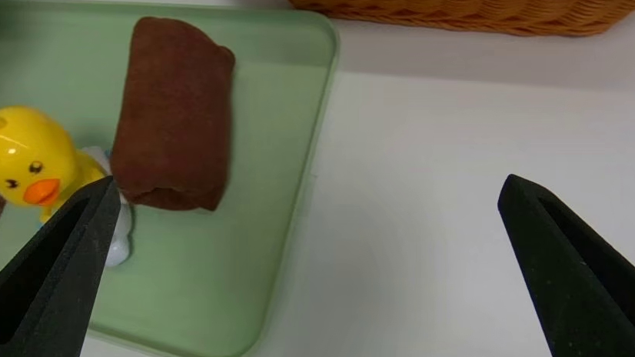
To get to the green tray @ <33, 53>, must the reddish-brown terry cloth @ <170, 157> move right or left in the picture? left
Hey, can you tell me whether the duck toy is closer to the camera or farther from it than the green tray @ <33, 53>? closer
Moving the reddish-brown terry cloth @ <170, 157> toward the duck toy: is that a move to the left or to the right in this view? left
What depth direction, closer to the camera or farther from it, takes the reddish-brown terry cloth @ <170, 157> to the green tray @ <33, 53>? farther
Is the green tray @ <33, 53> down or up from the reddish-brown terry cloth @ <170, 157>, going by the image? up
in the photo, does the duck toy have to go down or up to get to the green tray @ <33, 53>? up
Does the reddish-brown terry cloth @ <170, 157> measure narrower than 5 inches? (yes/no) Yes
